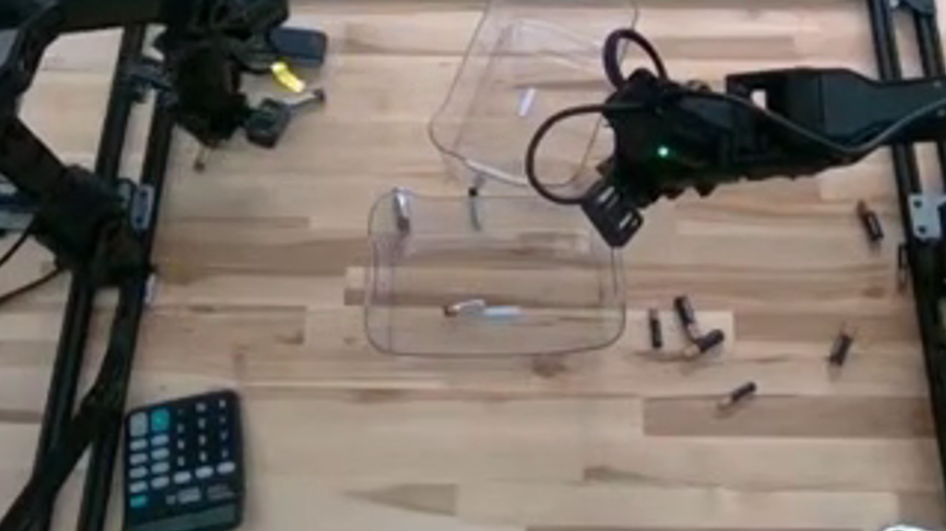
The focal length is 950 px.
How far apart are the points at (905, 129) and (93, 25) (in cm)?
64.2
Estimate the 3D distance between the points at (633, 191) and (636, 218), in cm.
2.4
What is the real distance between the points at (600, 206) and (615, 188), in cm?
2.2
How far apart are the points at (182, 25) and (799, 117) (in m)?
0.549
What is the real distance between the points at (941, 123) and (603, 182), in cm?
26.9
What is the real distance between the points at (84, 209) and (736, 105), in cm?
61.2
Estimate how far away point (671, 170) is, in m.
0.802
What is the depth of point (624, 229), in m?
0.801
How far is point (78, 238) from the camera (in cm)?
90.5
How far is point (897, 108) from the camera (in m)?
0.681
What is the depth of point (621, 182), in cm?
80.5
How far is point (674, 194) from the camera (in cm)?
83.0
